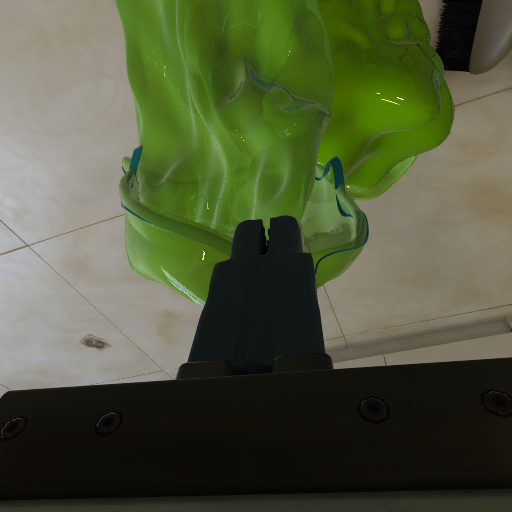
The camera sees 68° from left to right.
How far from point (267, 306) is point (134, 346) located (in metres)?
1.573

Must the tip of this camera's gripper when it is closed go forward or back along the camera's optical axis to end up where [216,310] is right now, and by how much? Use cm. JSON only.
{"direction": "back", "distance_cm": 5.3}

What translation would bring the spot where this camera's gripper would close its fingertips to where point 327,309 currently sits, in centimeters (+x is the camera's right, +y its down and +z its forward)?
(24.9, 19.4, 120.1)

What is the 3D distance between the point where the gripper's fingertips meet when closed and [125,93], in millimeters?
821

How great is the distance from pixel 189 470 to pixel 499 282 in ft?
4.696

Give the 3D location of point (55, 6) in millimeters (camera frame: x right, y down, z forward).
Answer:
(-381, -474, 722)

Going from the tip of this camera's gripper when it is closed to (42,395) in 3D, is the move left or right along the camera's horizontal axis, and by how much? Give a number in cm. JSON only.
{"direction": "left", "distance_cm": 4.6}

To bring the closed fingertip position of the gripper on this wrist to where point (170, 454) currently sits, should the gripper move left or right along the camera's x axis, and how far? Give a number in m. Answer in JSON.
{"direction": "left", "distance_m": 0.019}

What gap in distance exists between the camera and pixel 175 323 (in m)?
1.430

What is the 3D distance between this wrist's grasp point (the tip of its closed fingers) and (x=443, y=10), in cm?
79.3

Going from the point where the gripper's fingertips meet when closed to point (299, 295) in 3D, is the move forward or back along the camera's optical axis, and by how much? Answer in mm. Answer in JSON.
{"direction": "back", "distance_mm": 53}

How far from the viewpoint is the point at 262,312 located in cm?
9.8

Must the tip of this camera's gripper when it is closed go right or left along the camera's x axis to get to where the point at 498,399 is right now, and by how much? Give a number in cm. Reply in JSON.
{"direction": "right", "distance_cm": 2.9}

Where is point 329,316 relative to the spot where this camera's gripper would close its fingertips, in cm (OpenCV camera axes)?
(26.2, 22.3, 122.9)

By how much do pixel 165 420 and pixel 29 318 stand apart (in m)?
1.614

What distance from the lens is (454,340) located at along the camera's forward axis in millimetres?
1388

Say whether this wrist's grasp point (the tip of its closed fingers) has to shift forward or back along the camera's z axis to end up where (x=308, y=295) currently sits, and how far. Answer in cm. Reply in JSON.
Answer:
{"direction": "back", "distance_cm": 5.3}

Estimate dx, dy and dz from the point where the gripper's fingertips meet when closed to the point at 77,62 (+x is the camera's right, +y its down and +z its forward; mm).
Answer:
(-378, -400, 637)

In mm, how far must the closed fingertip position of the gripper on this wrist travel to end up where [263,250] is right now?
21

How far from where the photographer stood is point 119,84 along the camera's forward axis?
82.0 cm
